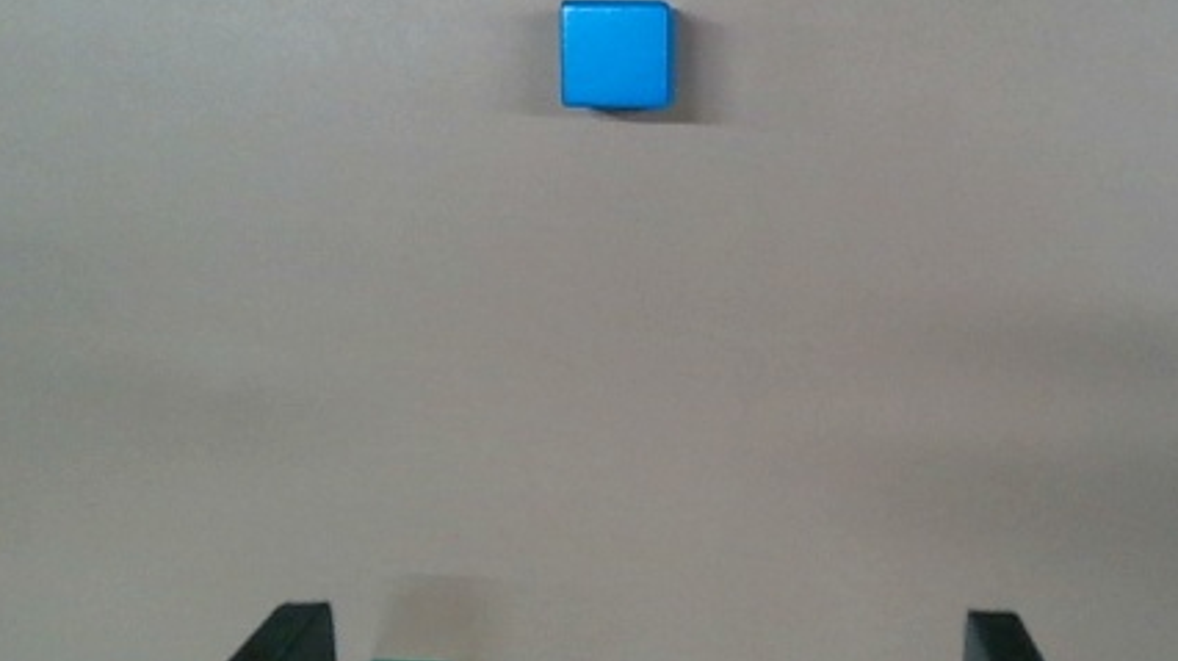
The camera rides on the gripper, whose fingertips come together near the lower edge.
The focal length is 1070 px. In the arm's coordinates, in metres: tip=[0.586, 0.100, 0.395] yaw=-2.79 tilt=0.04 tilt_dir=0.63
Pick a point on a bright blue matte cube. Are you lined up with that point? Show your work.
Bright blue matte cube: pixel (618, 42)
Where the gripper would land: (734, 263)
Error right in the image ≈ -0.052 m
Error up in the image ≈ 0.112 m
Image right, in the arm's axes = (cos(yaw), sin(yaw)) = (cos(-2.79), sin(-2.79)) = (-0.939, -0.344)
Image up, in the arm's axes = (-sin(yaw), cos(yaw)) = (0.344, -0.939)
Move = error right × image right + error up × image up = -0.052 × (-0.939, -0.344) + 0.112 × (0.344, -0.939) = (0.087, -0.087) m
New position = tip + move = (0.586, 0.100) + (0.087, -0.087) = (0.673, 0.013) m
Length of the move = √(0.087² + (-0.087)²) = 0.123 m
Lined up (within 0.02 m)? 0.123 ≥ 0.02, so no
